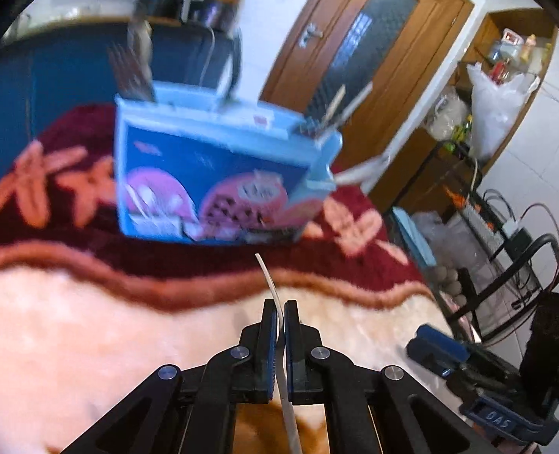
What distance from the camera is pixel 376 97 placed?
117.8 centimetres

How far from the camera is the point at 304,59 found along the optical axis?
1.124m

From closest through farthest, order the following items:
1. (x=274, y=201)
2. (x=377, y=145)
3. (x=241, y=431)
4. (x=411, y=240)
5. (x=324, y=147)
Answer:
(x=241, y=431), (x=274, y=201), (x=324, y=147), (x=411, y=240), (x=377, y=145)

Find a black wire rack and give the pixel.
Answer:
(507, 251)

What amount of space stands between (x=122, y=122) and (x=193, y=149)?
0.048 metres

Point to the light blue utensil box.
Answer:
[215,179]

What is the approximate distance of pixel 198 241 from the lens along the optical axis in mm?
191

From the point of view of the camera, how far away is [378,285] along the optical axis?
249 mm

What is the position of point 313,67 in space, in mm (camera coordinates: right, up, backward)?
(197, 953, -1148)

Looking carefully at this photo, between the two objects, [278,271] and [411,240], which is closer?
[278,271]

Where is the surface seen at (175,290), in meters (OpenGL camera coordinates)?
(-0.076, -0.045, -0.153)

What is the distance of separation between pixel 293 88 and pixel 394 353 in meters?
1.442

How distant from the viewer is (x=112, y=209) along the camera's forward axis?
181 millimetres

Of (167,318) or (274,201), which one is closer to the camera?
(167,318)

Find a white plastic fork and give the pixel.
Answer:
(275, 289)

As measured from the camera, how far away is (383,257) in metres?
0.294

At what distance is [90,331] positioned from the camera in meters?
0.103

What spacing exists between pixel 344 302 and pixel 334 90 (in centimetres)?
137.6

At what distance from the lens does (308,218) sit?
224 mm

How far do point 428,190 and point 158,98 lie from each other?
2.621 feet
